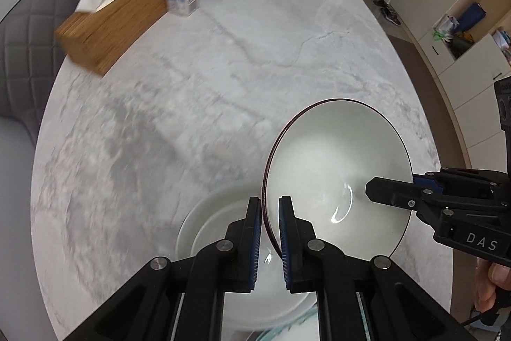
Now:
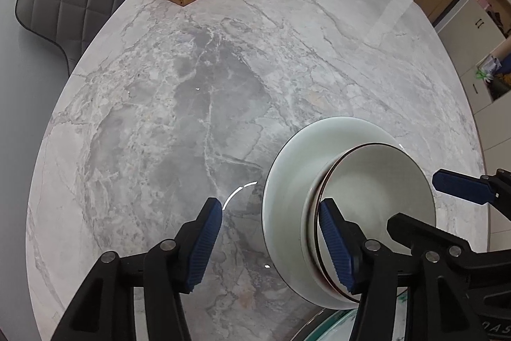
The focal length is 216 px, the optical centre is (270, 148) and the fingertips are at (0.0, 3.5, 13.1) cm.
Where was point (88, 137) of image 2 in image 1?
[63, 221]
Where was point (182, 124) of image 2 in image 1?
[122, 202]
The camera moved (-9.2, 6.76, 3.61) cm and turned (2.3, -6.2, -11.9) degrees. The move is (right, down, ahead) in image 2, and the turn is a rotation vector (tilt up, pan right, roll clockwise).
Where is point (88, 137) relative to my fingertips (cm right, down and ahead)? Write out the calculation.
Match in image 1: (63, 221)
Lens distortion: too large to triangulate
Depth ≈ 19.0 cm
Right of the camera ≈ -21.8 cm
Down from the camera ≈ -1.3 cm
Offset = (right, down, depth) - fingertips = (-21.8, -1.3, 19.0) - (0.0, 3.5, 13.1) = (-21.8, -4.8, 5.9) cm
Between the fingers? no
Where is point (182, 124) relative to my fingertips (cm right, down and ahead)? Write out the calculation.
Match in image 1: (122, 202)
Lens distortion: too large to triangulate
Depth ≈ 22.0 cm
Right of the camera ≈ -9.6 cm
Down from the camera ≈ -2.6 cm
Offset = (right, down, depth) - fingertips = (-9.6, -2.6, 22.0) - (0.0, 3.5, 13.1) = (-9.6, -6.1, 8.9) cm
Between the fingers? no
